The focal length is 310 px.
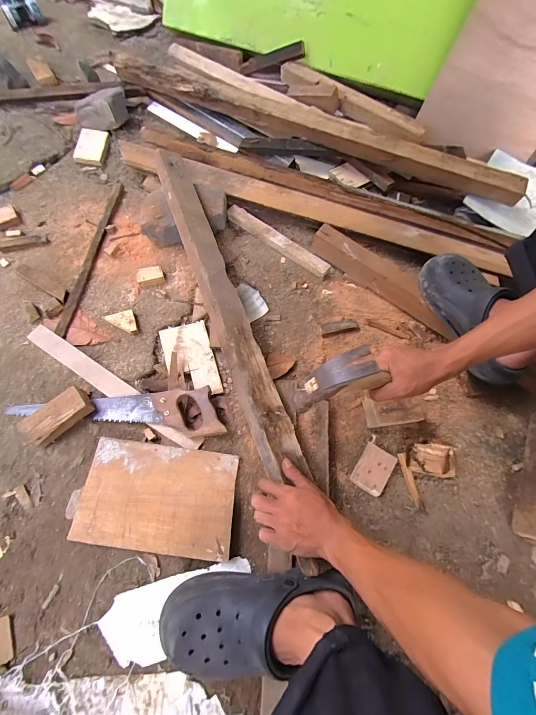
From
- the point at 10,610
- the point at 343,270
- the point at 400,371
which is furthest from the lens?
the point at 343,270

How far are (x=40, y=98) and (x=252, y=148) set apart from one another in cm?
70.0

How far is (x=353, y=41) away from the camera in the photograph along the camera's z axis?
976 millimetres

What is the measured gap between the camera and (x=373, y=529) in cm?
55.2

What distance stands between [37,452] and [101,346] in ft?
0.75

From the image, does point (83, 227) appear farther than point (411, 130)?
No

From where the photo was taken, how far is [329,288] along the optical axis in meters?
0.73

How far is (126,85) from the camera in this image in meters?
0.88

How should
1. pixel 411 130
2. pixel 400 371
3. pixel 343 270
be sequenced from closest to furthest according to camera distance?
pixel 400 371
pixel 343 270
pixel 411 130

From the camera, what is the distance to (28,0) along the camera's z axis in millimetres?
990

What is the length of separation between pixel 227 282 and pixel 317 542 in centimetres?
46.7

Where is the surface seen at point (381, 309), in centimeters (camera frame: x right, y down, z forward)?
(26.5, -11.2, 71.6)

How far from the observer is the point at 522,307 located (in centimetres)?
36.6

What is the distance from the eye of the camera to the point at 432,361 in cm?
42.3

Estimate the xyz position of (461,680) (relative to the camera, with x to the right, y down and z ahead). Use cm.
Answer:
(11.7, 19.6, 18.7)

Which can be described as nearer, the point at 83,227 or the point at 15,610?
the point at 15,610

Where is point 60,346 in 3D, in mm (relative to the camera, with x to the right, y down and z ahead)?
(-432, -23, 638)

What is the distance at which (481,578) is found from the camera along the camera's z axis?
1.707 feet

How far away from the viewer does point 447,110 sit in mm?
860

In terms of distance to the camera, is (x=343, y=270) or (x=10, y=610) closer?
(x=10, y=610)

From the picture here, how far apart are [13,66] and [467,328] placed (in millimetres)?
1439

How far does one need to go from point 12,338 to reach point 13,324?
3.3cm

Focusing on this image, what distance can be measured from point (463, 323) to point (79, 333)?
77.8 cm
